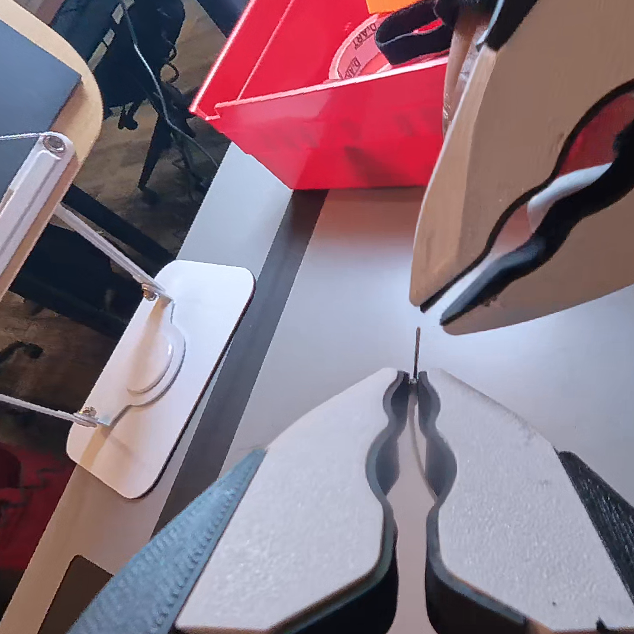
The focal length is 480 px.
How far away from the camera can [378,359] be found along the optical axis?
0.333m

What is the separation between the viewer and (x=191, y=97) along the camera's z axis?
95.80 inches

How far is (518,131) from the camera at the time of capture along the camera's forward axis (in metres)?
0.099

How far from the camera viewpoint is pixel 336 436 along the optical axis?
9.7cm

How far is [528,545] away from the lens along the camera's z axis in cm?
6.5

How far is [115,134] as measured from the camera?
3.344m

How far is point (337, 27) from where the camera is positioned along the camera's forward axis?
1.727 ft

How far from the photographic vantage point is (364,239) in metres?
0.404

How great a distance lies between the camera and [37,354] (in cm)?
253.9
